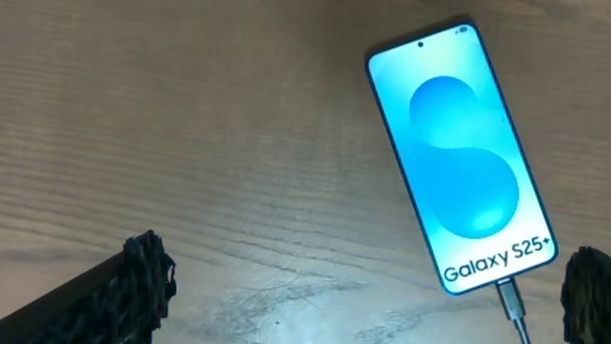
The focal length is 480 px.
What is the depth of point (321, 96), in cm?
30.3
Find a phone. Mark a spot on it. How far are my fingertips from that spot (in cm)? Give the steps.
Where the fingertips would meet: at (362, 276), depth ~ 9.5 cm
Phone: at (484, 223), depth ~ 28.6 cm
Ahead = object depth - fingertip depth = 28.6 - 9.5 = 19.1 cm
Right of the fingertips ~ 7.2 cm
Down from the fingertips ~ 3.6 cm
Total distance = sqrt(ahead**2 + right**2 + down**2) = sqrt(19.1**2 + 7.2**2 + 3.6**2) = 20.7 cm
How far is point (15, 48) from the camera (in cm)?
30.6
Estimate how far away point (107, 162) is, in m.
0.30
